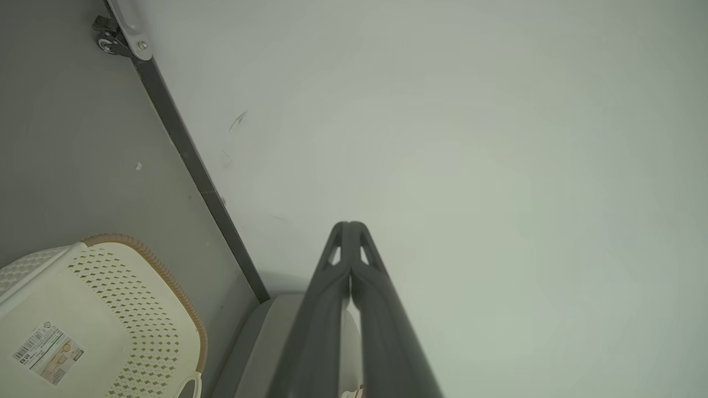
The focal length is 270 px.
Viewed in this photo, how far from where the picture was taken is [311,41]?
1.547ft

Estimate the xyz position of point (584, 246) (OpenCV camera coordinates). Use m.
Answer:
(0.547, 0.128, 0.624)

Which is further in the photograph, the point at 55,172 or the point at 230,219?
the point at 230,219

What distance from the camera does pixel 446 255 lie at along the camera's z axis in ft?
2.258

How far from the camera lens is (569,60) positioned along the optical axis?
43.5 centimetres

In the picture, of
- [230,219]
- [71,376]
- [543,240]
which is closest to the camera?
[71,376]

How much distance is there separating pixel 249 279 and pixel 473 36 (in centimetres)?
84.1

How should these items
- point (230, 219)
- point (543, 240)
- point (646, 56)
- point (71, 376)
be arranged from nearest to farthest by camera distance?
point (71, 376) < point (646, 56) < point (543, 240) < point (230, 219)

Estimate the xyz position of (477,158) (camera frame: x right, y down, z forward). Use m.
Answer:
(0.250, -0.069, 0.548)

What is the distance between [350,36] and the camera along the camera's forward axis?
1.513ft

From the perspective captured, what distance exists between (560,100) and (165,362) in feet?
2.686

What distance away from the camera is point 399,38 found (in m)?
0.455

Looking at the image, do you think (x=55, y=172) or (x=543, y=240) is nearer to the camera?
(x=55, y=172)

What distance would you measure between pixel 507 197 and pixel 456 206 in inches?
4.23

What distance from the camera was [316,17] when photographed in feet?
1.479

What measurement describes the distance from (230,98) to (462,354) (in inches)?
40.62

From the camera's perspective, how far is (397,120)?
1.736 ft

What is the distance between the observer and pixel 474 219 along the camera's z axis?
2.042 feet

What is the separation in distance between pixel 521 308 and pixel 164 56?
1.063 meters

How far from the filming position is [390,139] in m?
0.550

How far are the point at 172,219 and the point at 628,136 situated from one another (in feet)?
3.061

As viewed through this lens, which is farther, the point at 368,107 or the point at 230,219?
the point at 230,219

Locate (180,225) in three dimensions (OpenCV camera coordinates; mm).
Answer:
(-392, 75, 603)
